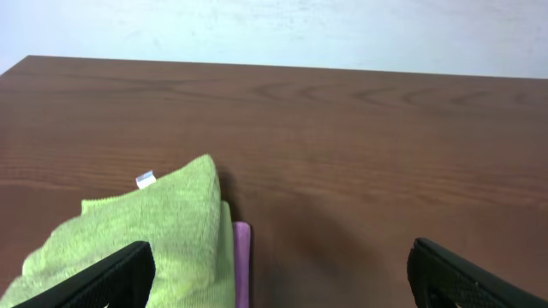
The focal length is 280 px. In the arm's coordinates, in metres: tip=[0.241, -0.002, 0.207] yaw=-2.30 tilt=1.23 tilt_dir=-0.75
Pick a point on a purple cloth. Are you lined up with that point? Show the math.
Purple cloth: pixel (241, 227)
Going straight down, the gripper lands: below the image
Gap right in the image ~ -0.027 m
Gap up in the image ~ 0.117 m
Image right, in the arm's axes = (cos(yaw), sin(yaw)) = (cos(-2.30), sin(-2.30)) = (-0.666, -0.746)
Image up, in the arm's axes = (-sin(yaw), cos(yaw)) = (0.746, -0.666)
Move = gap right * image right + gap up * image up = -0.027 * (-0.666, -0.746) + 0.117 * (0.746, -0.666) = (0.105, -0.058) m
Goal = tip + move = (0.241, -0.002) + (0.105, -0.058) = (0.346, -0.060) m
Distance to move = sqrt(0.105**2 + (-0.058)**2) = 0.120 m
Lined up (within 0.02 m)? 0.120 >= 0.02, so no
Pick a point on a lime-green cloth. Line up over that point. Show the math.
Lime-green cloth: pixel (172, 214)
Going straight down, the gripper lands: below the image
Gap right in the image ~ -0.084 m
Gap up in the image ~ 0.093 m
Image right, in the arm's axes = (cos(yaw), sin(yaw)) = (cos(-2.30), sin(-2.30)) = (-0.666, -0.746)
Image up, in the arm's axes = (-sin(yaw), cos(yaw)) = (0.746, -0.666)
Move = gap right * image right + gap up * image up = -0.084 * (-0.666, -0.746) + 0.093 * (0.746, -0.666) = (0.125, 0.001) m
Goal = tip + move = (0.241, -0.002) + (0.125, 0.001) = (0.366, -0.001) m
Distance to move = sqrt(0.125**2 + 0.001**2) = 0.125 m
Lined up already (within 0.02 m)? 0.125 >= 0.02, so no
